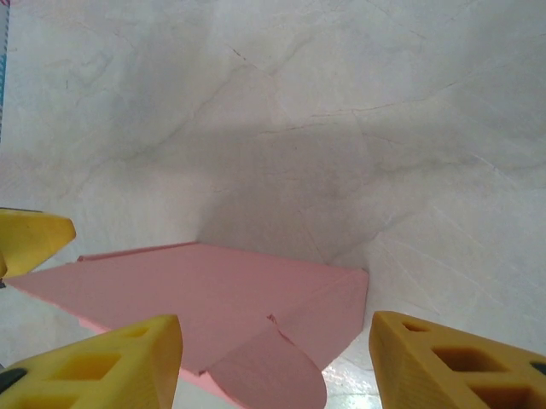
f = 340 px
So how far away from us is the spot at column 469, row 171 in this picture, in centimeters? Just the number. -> 18.0
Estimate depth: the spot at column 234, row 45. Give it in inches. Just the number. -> 10.9
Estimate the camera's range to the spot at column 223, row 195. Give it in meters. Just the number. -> 0.280
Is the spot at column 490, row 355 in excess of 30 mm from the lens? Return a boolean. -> true
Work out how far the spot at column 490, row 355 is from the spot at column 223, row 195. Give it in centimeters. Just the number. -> 23.2
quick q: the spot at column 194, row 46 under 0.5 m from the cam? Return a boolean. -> true
